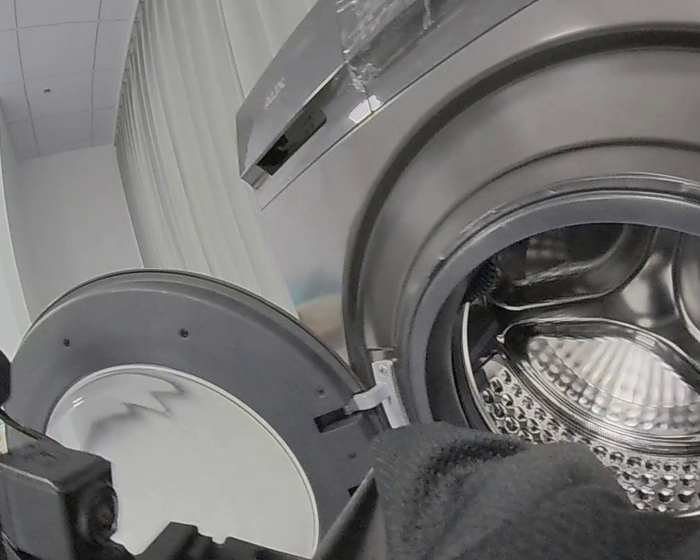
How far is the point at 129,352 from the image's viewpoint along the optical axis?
308 mm

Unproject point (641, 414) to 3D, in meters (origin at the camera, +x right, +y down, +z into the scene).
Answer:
(0.393, 0.191, 0.381)

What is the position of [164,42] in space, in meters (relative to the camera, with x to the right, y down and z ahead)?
(-1.082, -1.314, 1.708)

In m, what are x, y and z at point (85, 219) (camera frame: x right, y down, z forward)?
(-2.844, -0.626, 3.431)

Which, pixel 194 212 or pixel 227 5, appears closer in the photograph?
pixel 227 5

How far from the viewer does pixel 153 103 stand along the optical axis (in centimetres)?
206.2

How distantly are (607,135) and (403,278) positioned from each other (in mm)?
175

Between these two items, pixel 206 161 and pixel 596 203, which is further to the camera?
pixel 206 161

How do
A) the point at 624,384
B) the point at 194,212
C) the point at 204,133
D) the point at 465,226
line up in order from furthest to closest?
1. the point at 194,212
2. the point at 204,133
3. the point at 624,384
4. the point at 465,226

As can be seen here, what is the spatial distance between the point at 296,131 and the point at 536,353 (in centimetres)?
47.4

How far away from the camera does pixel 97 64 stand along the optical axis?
2.502 m

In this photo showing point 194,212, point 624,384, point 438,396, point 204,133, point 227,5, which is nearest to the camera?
point 438,396

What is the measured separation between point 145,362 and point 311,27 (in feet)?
1.059

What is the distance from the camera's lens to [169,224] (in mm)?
2328

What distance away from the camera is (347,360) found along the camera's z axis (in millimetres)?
359

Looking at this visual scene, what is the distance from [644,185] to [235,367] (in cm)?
31.9

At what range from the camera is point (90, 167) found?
3.571m

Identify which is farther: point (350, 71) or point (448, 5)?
point (350, 71)

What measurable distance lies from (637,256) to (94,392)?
60.7 centimetres

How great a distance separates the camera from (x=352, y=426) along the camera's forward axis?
1.019 feet

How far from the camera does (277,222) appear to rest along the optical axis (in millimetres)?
383

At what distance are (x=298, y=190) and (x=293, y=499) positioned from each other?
0.288 m

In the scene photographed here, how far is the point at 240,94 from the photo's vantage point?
1158 millimetres
